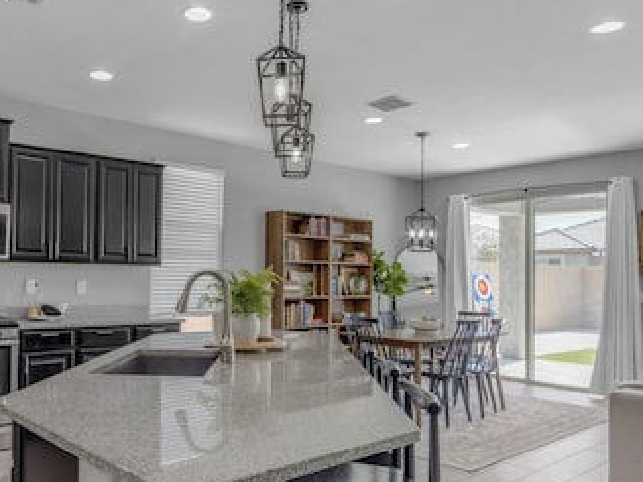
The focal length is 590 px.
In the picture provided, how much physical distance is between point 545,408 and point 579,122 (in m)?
2.67

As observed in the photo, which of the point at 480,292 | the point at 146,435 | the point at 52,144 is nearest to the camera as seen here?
the point at 146,435

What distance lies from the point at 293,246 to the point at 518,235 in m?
3.01

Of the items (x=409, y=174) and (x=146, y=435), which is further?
(x=409, y=174)

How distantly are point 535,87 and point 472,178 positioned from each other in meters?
3.52

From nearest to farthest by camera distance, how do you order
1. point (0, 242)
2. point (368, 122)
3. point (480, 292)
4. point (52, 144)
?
point (0, 242) < point (52, 144) < point (368, 122) < point (480, 292)

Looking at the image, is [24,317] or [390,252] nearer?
[24,317]

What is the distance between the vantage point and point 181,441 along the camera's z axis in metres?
1.24

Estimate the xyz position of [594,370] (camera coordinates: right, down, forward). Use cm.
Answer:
(293, 145, 709)

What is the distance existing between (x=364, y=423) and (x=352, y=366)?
38.5 inches

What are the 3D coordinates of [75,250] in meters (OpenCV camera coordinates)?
(-2.02, 0.08, 4.59)

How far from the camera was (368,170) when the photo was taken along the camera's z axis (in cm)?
801

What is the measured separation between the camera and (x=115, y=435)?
1252mm

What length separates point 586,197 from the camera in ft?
24.5

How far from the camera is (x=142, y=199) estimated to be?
5.08 metres

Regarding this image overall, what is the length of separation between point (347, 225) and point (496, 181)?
209 cm

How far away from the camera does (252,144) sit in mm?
6330

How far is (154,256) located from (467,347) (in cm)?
291

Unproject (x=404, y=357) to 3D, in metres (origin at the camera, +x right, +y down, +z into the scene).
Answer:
(0.80, 1.19, 6.20)

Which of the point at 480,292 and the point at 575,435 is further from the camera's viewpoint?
the point at 480,292

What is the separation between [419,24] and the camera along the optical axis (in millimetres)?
3556

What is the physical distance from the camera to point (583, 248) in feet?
24.6

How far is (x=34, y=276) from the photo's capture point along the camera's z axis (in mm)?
4588
